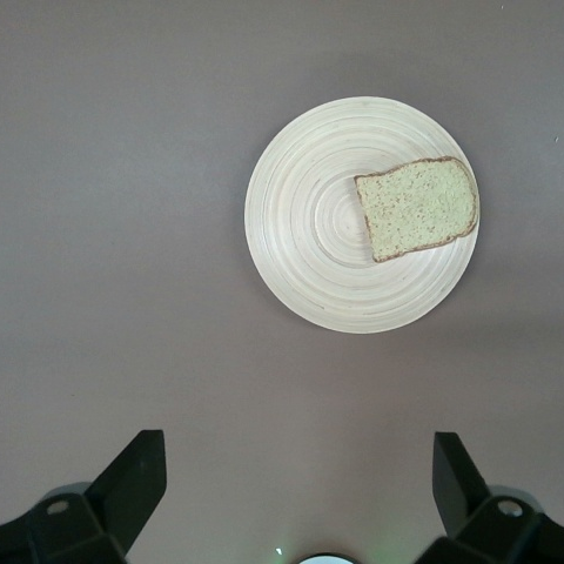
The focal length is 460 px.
- Let me know whether the bread at (420, 205) exceeds 70 millimetres in width. Answer in JSON.
- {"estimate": true}
- How far away from the viewer does the bread at (420, 205) sit? (in mm) Answer in JSON.
- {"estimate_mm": 575}
